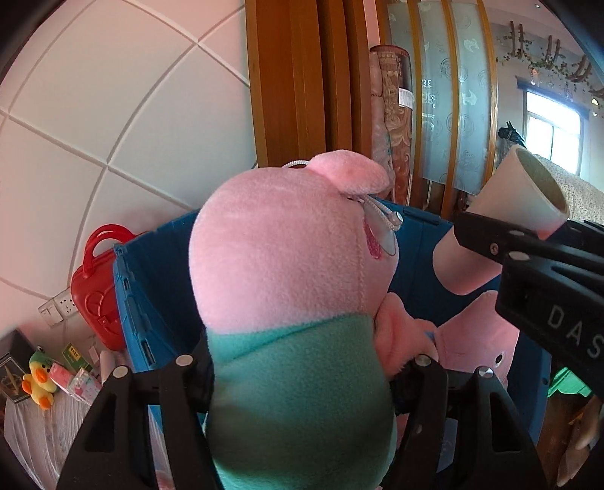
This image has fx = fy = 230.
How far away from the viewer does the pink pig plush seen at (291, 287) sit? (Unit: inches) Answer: The distance from the camera to the pink pig plush seen at (291, 287) is 2.7 in.
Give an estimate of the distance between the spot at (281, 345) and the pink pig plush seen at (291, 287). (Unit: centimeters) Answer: Straight-line distance, the spot at (281, 345) to the pink pig plush seen at (291, 287): 1.8 cm.
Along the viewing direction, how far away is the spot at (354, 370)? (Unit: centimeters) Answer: Looking through the camera, the spot at (354, 370) is about 6.6 cm away.
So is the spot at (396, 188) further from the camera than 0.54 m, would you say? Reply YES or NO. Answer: YES
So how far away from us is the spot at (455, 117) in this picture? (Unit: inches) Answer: In this image, the depth of the spot at (455, 117) is roughly 31.9 in.
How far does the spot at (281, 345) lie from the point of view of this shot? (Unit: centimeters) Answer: The range from the camera to the spot at (281, 345) is 6.7 cm.
